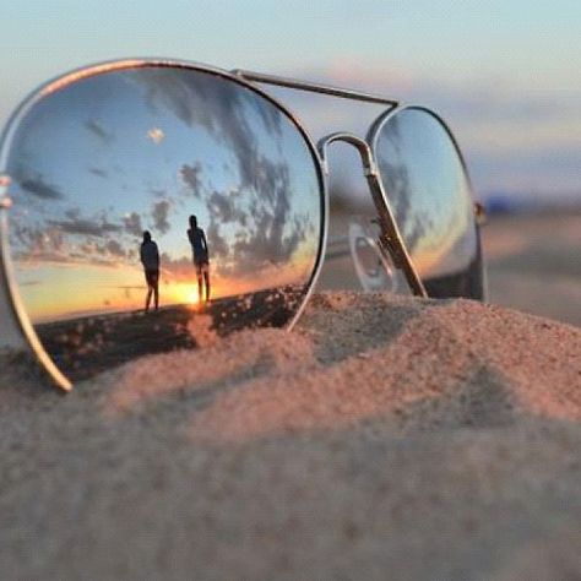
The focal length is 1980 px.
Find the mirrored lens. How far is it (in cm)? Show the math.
Position in the image: (432, 201)
Edge pixels: (402, 110), (461, 294)
Apparent size = sqrt((461 - 402)**2 + (294 - 110)**2) = 193 px
True size ~ 4.8 cm
Depth = focal length * true size / apparent size = 1980 * 4.8 / 193 = 49.2 cm
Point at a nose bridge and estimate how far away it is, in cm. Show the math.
Position in the image: (353, 142)
Edge pixels: (320, 140), (374, 159)
Apparent size = sqrt((374 - 320)**2 + (159 - 140)**2) = 57 px
True size ~ 1.3 cm
Depth = focal length * true size / apparent size = 1980 * 1.3 / 57 = 45.2 cm
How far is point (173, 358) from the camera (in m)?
0.365
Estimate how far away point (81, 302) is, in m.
0.368
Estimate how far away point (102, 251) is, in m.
0.370
